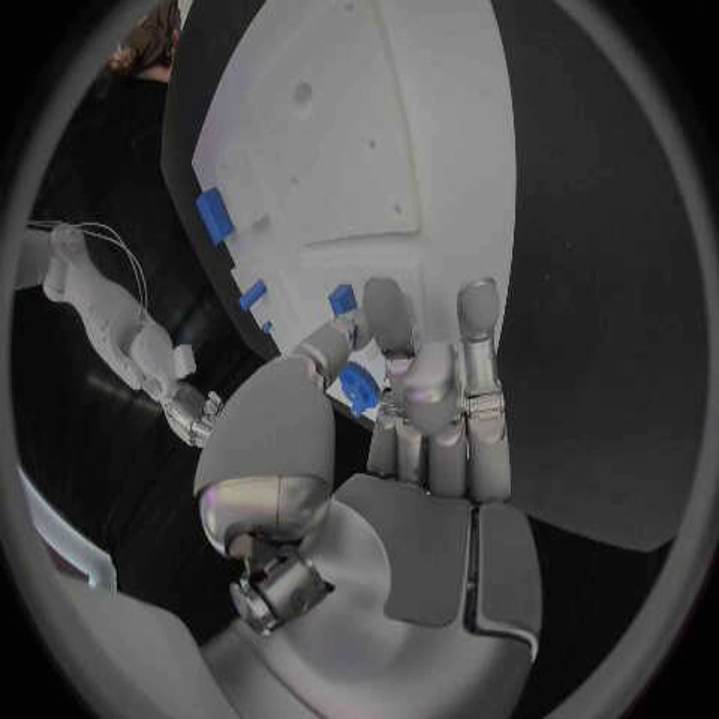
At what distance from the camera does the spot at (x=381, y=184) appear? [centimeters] 9.2 centimeters
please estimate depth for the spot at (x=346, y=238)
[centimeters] 13.3 centimeters
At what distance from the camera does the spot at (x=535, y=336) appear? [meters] 0.090 meters
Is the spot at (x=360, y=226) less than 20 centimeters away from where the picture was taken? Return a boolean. true
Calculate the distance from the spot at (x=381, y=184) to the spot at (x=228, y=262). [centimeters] 38.5 centimeters
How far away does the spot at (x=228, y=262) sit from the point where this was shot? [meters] 0.342 meters
